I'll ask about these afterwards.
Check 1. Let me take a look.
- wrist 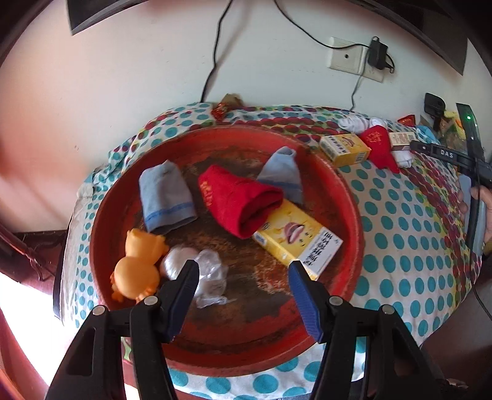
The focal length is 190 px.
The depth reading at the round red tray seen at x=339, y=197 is twenty-one centimetres.
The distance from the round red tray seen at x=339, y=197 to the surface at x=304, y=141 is fifteen centimetres.
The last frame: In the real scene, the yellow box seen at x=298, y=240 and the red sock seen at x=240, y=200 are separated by seven centimetres, point to point.
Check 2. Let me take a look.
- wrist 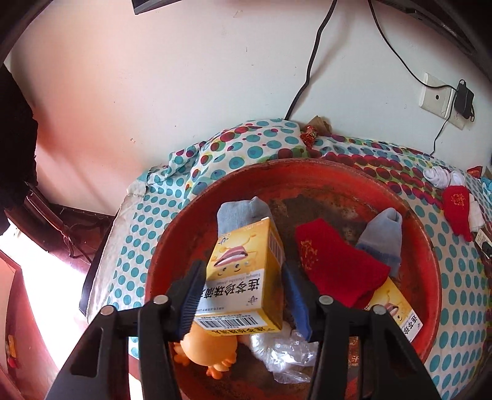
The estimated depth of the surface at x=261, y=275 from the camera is ten centimetres.
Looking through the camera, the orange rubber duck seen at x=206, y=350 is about twelve centimetres away.
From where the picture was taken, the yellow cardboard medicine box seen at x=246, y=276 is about ten centimetres away.
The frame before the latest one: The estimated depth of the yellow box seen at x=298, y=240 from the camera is eighteen centimetres.
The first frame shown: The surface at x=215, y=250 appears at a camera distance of twenty-one centimetres.
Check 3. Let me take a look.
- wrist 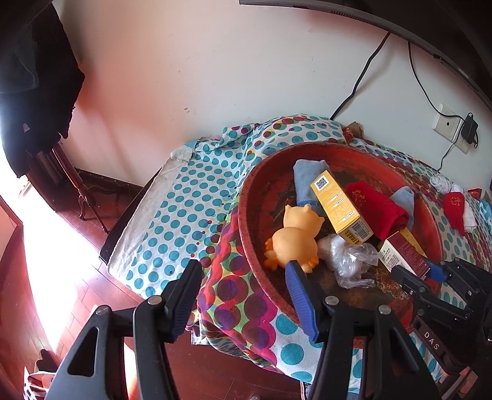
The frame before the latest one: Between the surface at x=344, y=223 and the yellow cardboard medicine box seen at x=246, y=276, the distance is seventeen centimetres.
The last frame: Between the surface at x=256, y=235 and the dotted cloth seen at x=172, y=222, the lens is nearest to the surface at x=256, y=235.
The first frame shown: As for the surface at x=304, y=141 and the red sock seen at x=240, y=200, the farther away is the surface at x=304, y=141.
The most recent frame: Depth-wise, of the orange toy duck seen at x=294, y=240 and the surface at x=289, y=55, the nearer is the orange toy duck seen at x=294, y=240.
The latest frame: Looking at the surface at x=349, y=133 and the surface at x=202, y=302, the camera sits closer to the surface at x=202, y=302.
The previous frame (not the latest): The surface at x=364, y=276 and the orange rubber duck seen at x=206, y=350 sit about fourteen centimetres from each other.
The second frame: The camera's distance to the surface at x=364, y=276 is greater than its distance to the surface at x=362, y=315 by six centimetres.
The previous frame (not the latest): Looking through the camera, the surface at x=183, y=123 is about forty-one centimetres away.
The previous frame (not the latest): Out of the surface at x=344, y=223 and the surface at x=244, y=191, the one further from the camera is the surface at x=244, y=191.
